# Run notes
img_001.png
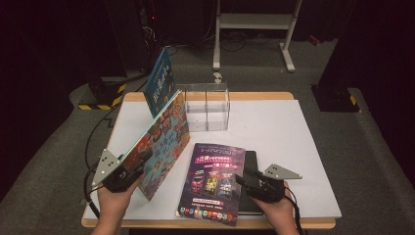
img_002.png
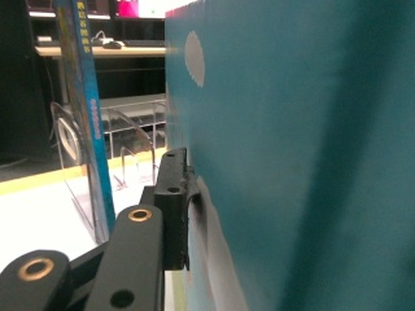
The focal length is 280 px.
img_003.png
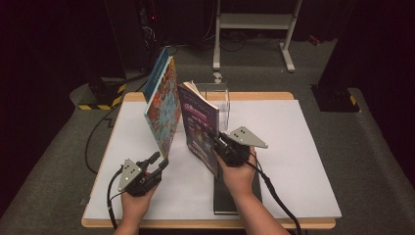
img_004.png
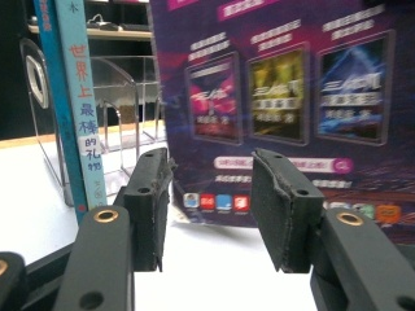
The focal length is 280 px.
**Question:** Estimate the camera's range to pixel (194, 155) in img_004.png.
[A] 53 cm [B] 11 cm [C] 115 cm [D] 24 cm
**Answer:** D

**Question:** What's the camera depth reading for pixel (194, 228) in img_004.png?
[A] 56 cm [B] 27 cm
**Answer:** B

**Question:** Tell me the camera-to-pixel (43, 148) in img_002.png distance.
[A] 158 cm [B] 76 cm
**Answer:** A

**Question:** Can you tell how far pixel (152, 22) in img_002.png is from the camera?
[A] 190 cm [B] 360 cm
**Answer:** A

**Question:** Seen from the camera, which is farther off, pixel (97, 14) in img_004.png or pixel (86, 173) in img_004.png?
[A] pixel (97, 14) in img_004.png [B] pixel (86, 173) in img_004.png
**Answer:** A

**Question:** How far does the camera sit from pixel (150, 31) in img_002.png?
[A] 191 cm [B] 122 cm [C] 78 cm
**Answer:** A

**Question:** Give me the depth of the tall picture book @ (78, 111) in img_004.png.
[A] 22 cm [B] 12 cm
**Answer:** B

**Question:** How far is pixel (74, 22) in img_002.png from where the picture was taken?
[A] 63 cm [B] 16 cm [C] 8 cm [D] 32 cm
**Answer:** B

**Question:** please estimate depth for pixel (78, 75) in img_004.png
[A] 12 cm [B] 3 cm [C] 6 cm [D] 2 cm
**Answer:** A

